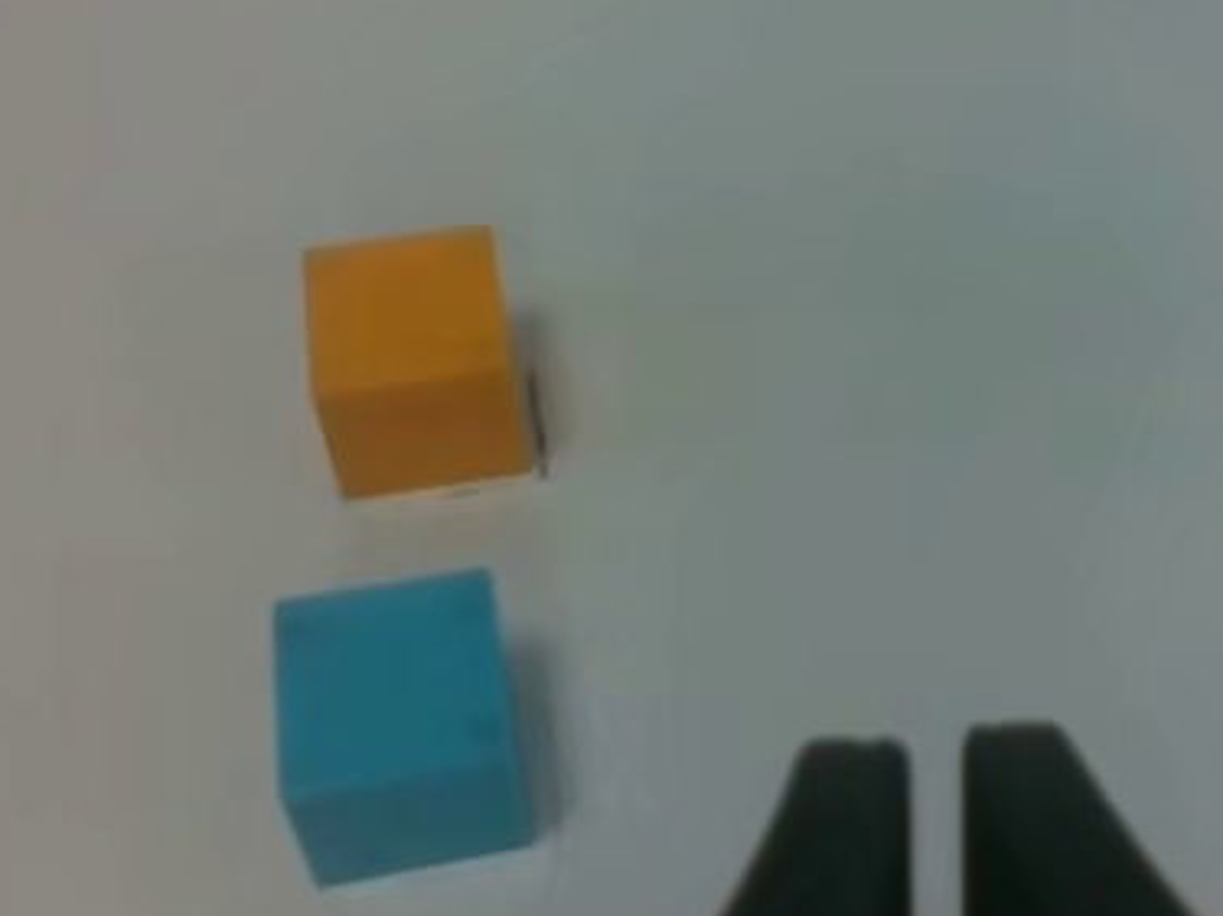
Width of the orange block located at x=412, y=379 please. (Unit: m)
0.040 m
Any idea how wide the blue cube located at x=399, y=744 is in m?
0.041 m
